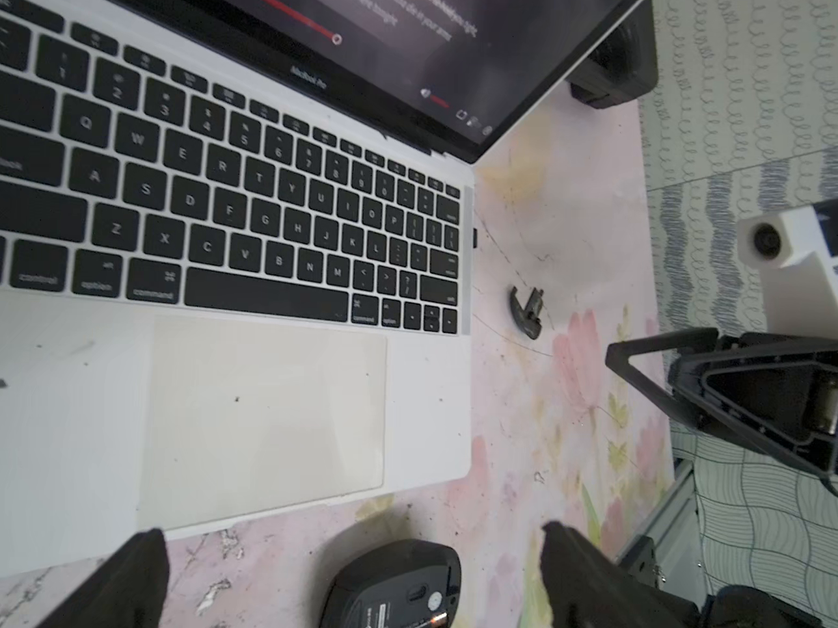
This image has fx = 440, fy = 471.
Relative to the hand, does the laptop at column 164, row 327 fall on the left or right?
Left.
